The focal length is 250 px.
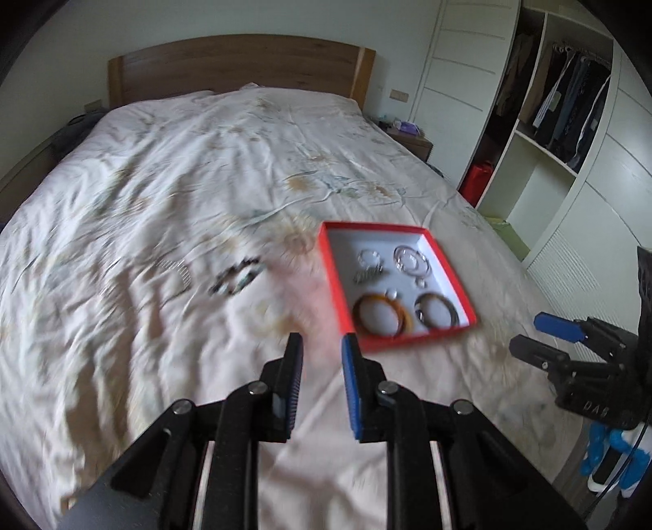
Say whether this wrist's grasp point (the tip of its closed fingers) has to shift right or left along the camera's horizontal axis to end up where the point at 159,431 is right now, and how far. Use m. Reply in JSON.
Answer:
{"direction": "left", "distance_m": 0.049}

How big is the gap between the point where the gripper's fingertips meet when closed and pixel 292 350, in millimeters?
31

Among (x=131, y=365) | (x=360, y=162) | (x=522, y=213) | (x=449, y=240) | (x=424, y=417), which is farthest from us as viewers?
(x=522, y=213)

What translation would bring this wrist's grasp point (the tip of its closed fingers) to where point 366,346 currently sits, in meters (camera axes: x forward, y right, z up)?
(0.149, 0.052, -0.049)

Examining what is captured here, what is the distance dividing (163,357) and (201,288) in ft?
0.366

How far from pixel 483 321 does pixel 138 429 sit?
1.692 feet

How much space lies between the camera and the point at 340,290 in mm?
303

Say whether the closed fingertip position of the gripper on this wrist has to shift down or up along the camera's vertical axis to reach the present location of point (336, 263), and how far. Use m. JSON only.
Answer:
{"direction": "up", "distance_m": 0.051}

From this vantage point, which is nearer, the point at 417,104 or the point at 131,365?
the point at 131,365

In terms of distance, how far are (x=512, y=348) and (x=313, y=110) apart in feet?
4.372

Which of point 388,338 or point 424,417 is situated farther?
point 388,338

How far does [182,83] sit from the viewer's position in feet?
3.498

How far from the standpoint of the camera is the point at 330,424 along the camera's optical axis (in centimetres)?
23.6

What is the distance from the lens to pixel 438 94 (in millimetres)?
1391

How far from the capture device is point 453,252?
44.9 cm

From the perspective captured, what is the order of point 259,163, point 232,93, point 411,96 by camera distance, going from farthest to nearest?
point 411,96 → point 232,93 → point 259,163

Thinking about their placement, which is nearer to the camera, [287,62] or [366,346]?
[366,346]

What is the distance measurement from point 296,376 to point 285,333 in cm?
21.3

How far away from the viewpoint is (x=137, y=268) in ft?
0.971

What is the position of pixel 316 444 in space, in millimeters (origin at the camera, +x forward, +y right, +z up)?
(219, -7, -179)

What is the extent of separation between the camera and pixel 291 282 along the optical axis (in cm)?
35.0

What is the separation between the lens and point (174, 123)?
31.07 inches

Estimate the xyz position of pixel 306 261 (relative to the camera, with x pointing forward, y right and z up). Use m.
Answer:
(0.383, -0.025, 0.020)

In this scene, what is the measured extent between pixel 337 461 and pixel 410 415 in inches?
8.37

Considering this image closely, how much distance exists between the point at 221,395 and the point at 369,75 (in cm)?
198.5

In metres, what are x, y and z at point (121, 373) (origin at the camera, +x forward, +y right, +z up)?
(0.212, -0.245, -0.120)

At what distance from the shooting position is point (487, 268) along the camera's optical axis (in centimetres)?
43.5
